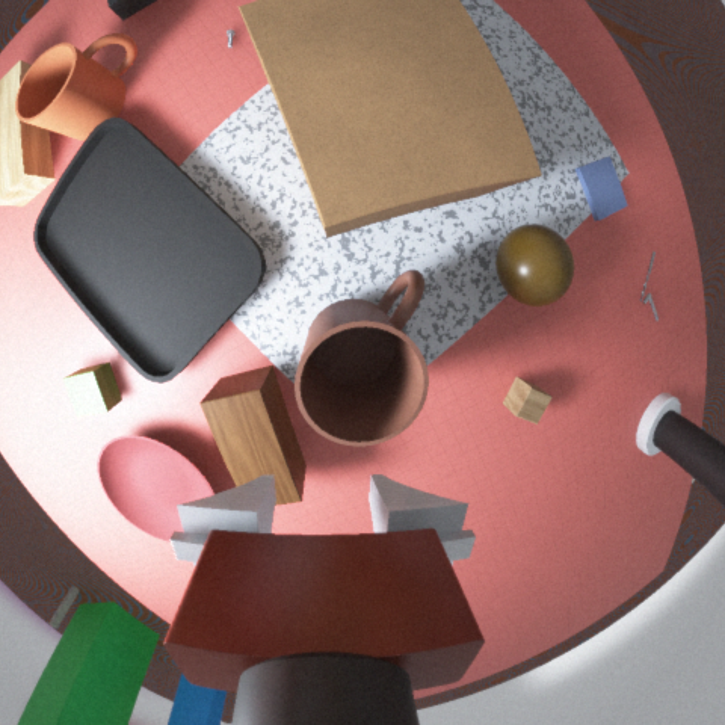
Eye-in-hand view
- To line the tool tip up with the mug seen at (363, 367), do you move up or down in the image?
- Up
- how to center the jaws on the ball seen at (535, 265)? left or right, up or down, how much
- Right by 5.8 inches, then up by 4.8 inches
- How far left or right of the fingertips is the surface at (133, 394)?
- Left by 7.5 inches
- Give the up/down error between the gripper's forward axis and the bowl seen at (148, 482), measured in the wrist camera view.
- Down by 4.1 inches
- Left or right: which way must the jaws travel to line up with the cube seen at (526, 401)?
- Right
